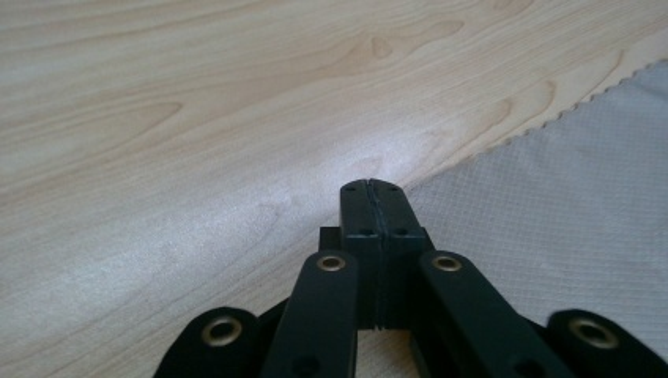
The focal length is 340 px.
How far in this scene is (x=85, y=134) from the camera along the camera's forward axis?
139 millimetres

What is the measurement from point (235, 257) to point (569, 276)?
5.42 inches

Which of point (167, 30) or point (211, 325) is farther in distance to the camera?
point (167, 30)

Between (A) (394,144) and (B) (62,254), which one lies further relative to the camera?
(A) (394,144)

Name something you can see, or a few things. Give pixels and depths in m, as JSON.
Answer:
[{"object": "cloth", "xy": [567, 181], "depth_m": 0.162}]

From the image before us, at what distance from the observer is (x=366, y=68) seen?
175 mm

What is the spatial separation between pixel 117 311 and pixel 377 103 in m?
0.137

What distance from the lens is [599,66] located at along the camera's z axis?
0.656 feet

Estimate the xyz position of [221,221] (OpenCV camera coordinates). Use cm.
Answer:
(-4.3, 1.3, 13.2)

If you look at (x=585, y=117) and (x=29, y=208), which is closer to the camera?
(x=29, y=208)

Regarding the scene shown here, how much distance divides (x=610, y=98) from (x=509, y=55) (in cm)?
6.0

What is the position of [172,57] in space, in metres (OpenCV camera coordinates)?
(-0.076, -0.062, 0.161)

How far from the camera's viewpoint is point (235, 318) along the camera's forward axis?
0.062 m

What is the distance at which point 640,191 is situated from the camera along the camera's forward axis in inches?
6.50

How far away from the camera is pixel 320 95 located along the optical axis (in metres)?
0.164

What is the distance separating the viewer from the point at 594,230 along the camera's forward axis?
0.153 meters

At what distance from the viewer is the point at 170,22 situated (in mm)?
169

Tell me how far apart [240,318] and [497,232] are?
12.2 centimetres
